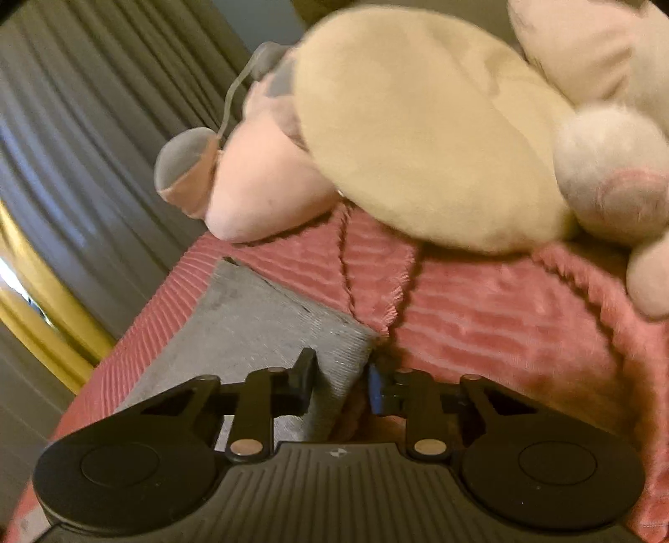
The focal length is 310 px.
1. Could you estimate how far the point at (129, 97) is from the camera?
0.972 metres
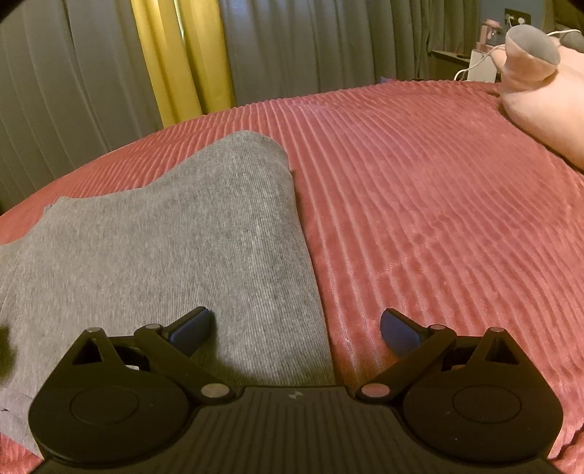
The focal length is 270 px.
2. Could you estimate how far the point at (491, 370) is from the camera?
0.055 metres
